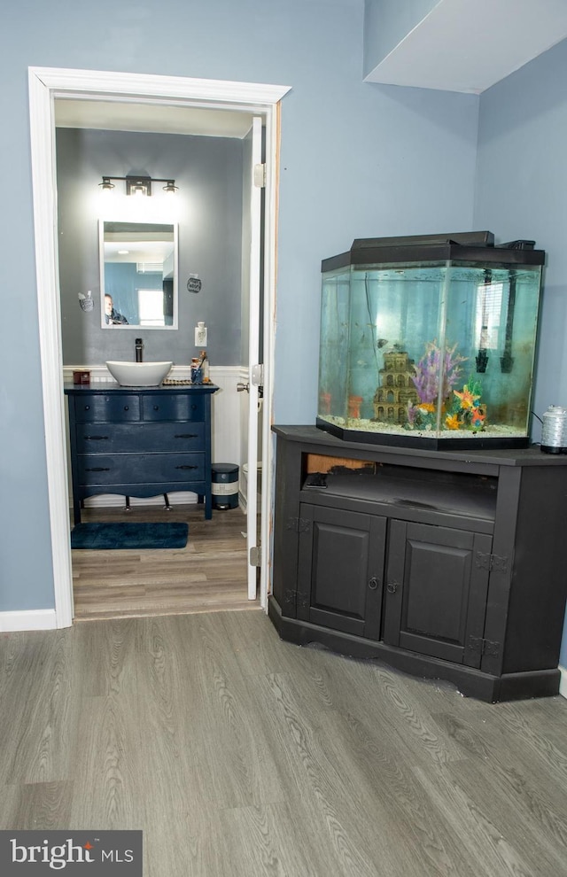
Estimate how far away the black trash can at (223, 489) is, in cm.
487.9
